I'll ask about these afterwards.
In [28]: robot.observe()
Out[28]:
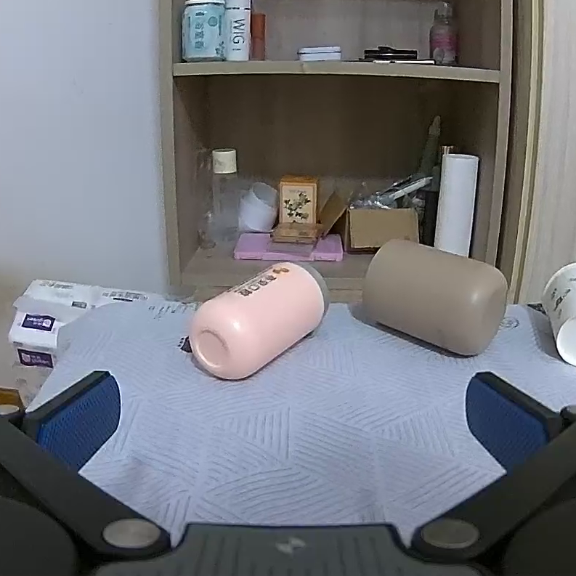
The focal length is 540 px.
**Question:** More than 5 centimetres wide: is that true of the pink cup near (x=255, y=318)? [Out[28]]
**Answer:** yep

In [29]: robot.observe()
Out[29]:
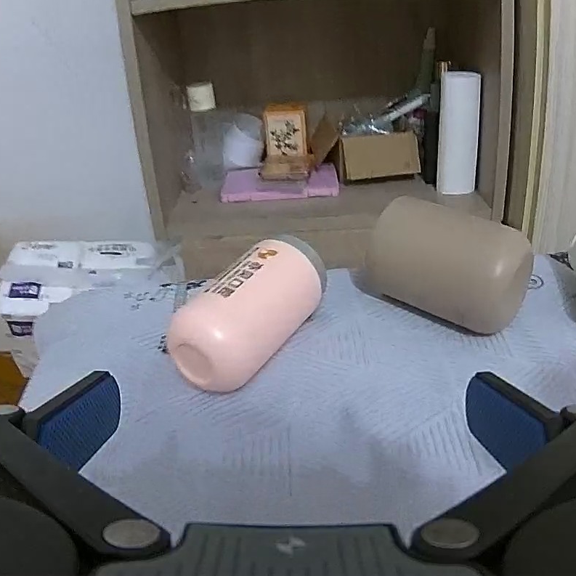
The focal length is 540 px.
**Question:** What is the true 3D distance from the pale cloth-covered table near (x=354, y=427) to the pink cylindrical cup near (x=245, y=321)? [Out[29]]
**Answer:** approximately 8.9 centimetres

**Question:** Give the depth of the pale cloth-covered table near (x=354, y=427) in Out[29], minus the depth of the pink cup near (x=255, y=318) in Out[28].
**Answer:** -7.6 centimetres

